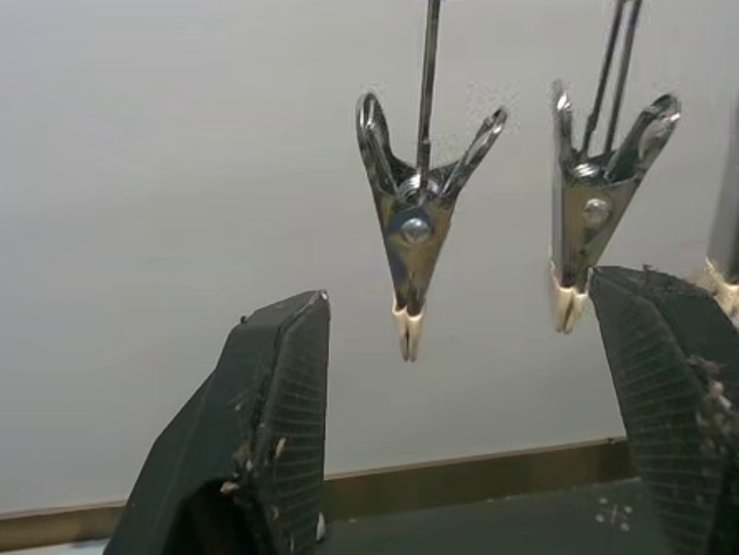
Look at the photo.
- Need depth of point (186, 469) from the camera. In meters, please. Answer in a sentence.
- Along the camera's viewing axis, point (186, 469) is 0.067 m out.
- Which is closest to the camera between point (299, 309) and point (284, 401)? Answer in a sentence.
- Weighing point (299, 309) against point (284, 401) for camera distance, the nearer is point (284, 401).
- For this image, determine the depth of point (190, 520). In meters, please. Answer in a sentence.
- Seen from the camera, point (190, 520) lies at a depth of 0.065 m.
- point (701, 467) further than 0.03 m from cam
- yes
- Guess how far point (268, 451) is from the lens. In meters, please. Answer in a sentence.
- Relative to the camera, point (268, 451) sits at a depth of 0.070 m.
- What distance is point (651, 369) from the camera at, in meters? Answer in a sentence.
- The picture puts point (651, 369) at a depth of 0.081 m.
